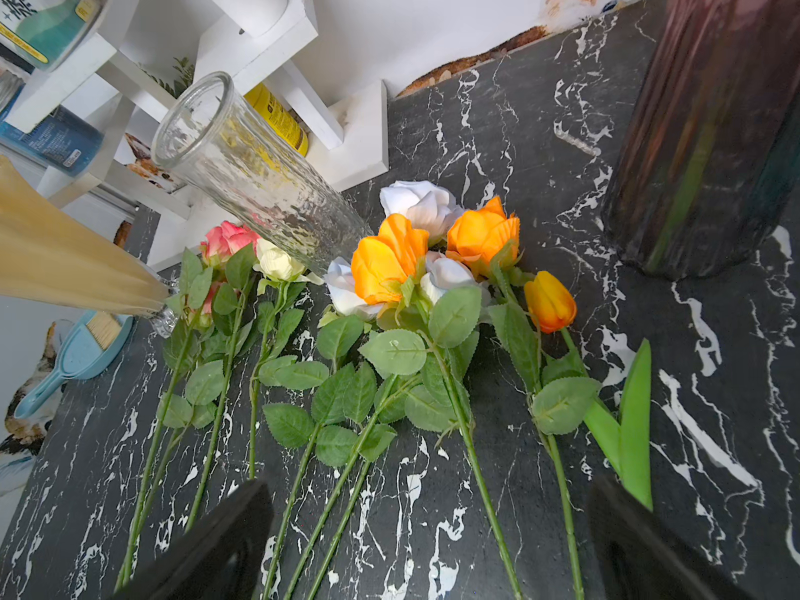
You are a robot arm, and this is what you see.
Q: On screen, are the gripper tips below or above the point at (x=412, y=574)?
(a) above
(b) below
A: a
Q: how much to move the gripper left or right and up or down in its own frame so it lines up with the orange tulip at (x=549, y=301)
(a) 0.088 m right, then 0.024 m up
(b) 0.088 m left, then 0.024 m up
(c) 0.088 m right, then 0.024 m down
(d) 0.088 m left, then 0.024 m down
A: c
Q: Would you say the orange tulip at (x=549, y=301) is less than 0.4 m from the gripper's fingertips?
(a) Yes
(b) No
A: a
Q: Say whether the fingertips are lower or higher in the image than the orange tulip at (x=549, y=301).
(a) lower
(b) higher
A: a
